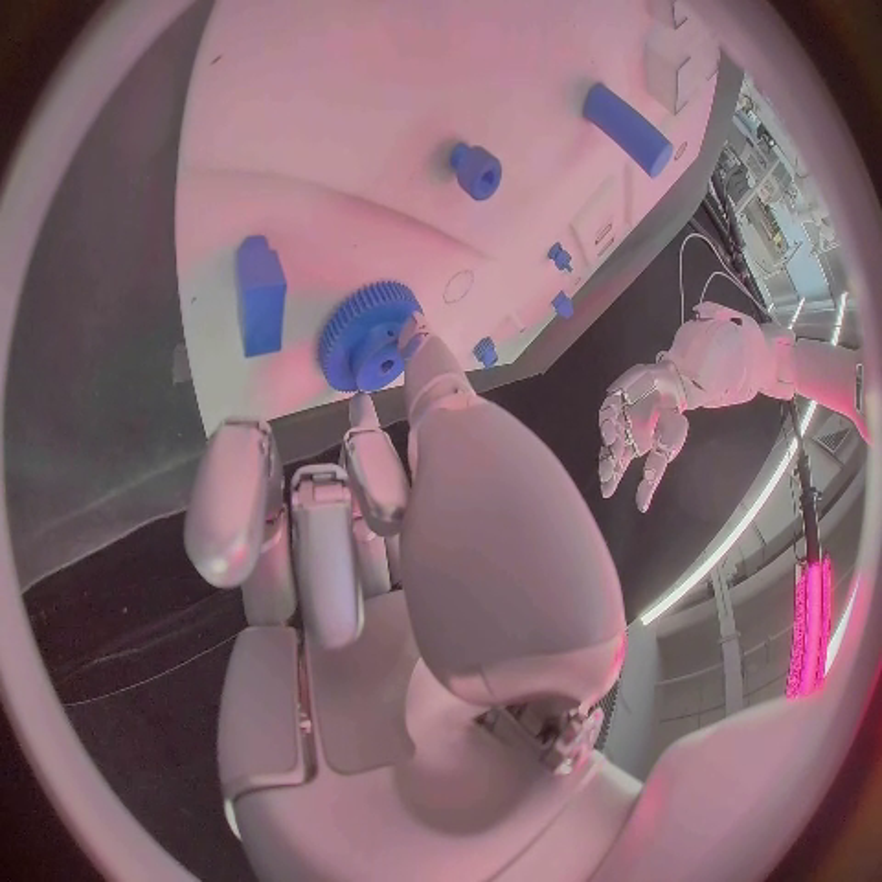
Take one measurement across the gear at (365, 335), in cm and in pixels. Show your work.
True size ≈ 5.6 cm
Edges: (349, 391), (381, 282)
Size in the image = √((381 − 349)² + (391 − 282)²) = 114 px
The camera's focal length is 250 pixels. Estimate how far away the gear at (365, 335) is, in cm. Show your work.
Depth = focal length × true size / size in the image = 250 × 5.6 / 114 = 12.3 cm
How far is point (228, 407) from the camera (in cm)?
10.7
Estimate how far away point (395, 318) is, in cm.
12.5
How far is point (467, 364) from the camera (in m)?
0.279
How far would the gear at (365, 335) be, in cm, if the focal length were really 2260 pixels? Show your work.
Depth = focal length × true size / size in the image = 2260 × 5.6 / 114 = 111.0 cm
